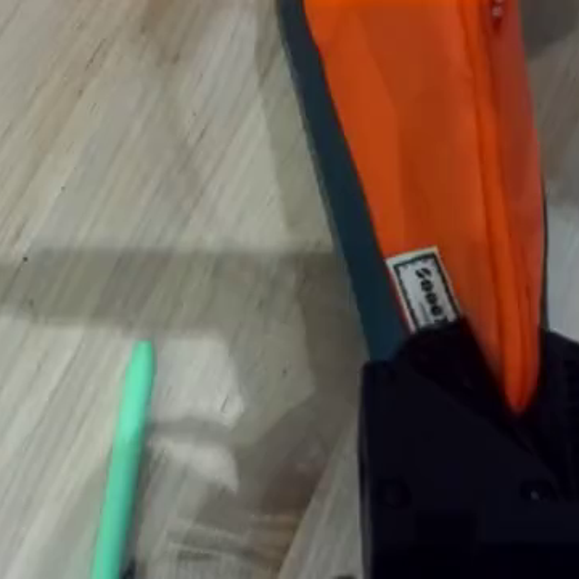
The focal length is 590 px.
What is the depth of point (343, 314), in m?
0.24
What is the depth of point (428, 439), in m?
0.13
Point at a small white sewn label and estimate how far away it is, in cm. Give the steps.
Location: (418, 279)
Endpoints: (400, 297), (447, 280)
Size in pixels = sqrt((447 - 400)^2 + (297 - 280)^2) = 50 px
Actual size: about 1.6 cm
Distance = focal length * actual size / size in pixels = 590 * 1.6 / 50 = 18.9 cm
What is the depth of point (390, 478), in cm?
12.7
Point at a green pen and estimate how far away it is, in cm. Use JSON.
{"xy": [129, 435], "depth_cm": 21.5}
